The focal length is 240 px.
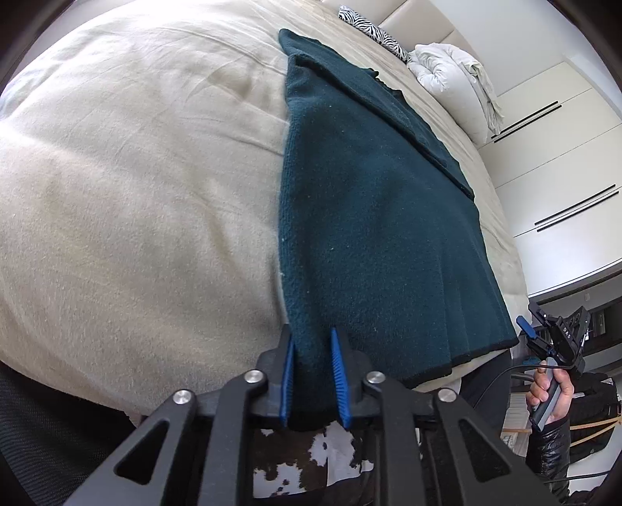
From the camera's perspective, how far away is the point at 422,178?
0.28 metres

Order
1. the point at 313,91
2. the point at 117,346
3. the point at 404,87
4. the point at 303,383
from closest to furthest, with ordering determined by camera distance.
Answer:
the point at 117,346, the point at 303,383, the point at 313,91, the point at 404,87

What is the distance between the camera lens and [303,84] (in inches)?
7.32

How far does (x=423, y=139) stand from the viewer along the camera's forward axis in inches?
13.37

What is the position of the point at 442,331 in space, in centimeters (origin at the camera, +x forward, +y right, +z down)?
(18.3, 11.7, 5.6)

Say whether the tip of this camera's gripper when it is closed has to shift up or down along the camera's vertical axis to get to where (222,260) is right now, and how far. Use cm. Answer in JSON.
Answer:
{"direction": "up", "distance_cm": 3.8}

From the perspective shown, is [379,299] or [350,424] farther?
[379,299]

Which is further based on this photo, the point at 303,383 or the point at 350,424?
the point at 303,383

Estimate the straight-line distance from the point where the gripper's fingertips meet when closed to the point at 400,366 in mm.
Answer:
73

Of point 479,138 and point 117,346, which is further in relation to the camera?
point 479,138

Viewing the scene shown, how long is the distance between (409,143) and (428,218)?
0.15 metres

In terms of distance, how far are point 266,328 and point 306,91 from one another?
21.7cm

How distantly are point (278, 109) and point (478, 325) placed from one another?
13.08 inches

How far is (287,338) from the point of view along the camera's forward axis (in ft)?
0.33

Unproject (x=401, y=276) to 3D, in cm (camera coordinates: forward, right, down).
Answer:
(17.6, 7.0, 0.7)

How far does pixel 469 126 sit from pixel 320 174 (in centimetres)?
155.0

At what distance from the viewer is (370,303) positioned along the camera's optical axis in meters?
0.15

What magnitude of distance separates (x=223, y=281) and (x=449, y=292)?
23.0 centimetres

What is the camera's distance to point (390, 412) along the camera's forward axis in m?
0.06

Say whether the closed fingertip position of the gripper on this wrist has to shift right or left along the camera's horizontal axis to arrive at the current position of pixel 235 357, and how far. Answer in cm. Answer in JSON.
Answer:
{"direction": "left", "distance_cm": 3.1}

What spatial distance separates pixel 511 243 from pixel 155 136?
1.10 m

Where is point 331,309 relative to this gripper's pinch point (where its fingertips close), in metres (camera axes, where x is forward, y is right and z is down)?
(0.002, 0.011, -0.011)

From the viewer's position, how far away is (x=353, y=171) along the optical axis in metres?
0.19

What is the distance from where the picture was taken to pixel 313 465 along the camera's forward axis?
6.05 inches

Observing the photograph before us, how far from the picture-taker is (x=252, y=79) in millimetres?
154

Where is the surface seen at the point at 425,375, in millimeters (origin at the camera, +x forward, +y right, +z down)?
(161, 92, 87)

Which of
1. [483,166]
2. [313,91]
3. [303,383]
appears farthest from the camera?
[483,166]
